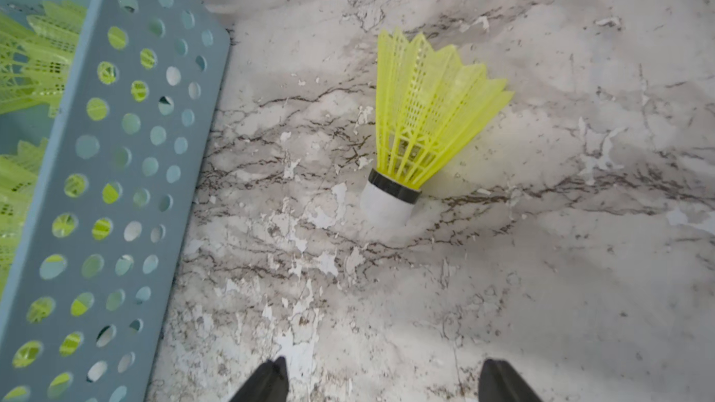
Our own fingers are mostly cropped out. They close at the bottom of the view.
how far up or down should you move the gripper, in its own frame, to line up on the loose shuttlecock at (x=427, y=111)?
Up: 2.0 in.

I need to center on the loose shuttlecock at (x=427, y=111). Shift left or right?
Right.

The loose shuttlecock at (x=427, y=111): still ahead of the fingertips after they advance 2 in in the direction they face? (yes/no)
Yes.

